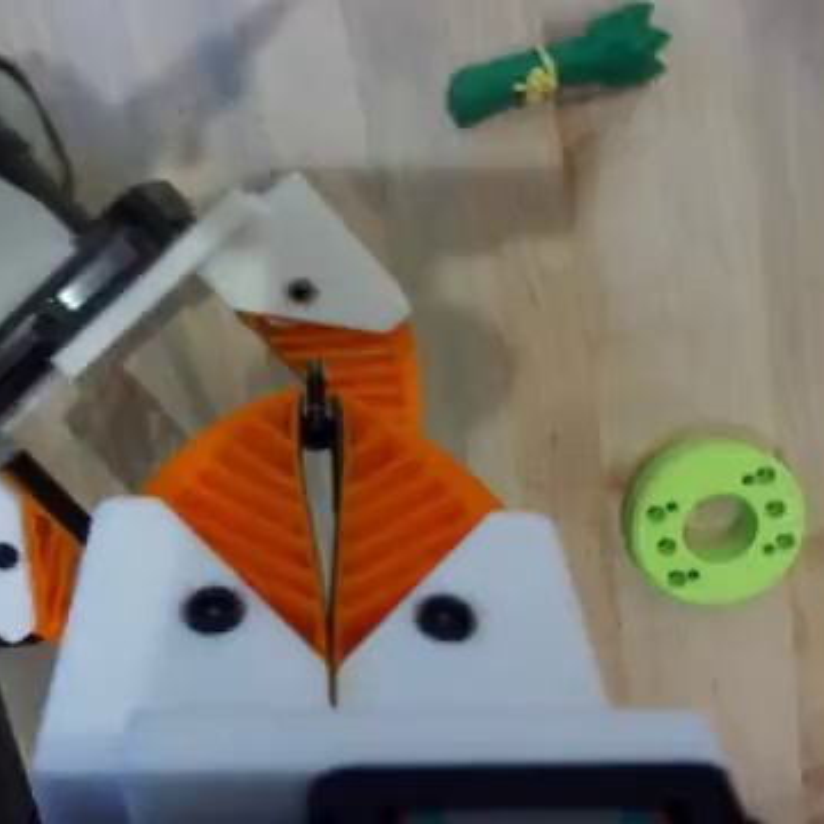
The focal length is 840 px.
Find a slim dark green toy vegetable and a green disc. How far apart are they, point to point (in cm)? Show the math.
Slim dark green toy vegetable: at (605, 58), depth ≈ 37.6 cm
Green disc: at (710, 568), depth ≈ 43.5 cm
Offset in the image plane ≈ 25.3 cm
Depth offset = 43.5 - 37.6 = 5.9 cm
Total distance = √(offset in the image plane² + depth offset²) = √(25.3² + 5.9²) = 26.0 cm
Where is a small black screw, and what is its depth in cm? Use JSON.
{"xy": [447, 616], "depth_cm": 14.2}
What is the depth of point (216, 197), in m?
0.415
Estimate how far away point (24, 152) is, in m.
0.258
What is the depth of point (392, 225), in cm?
41.7
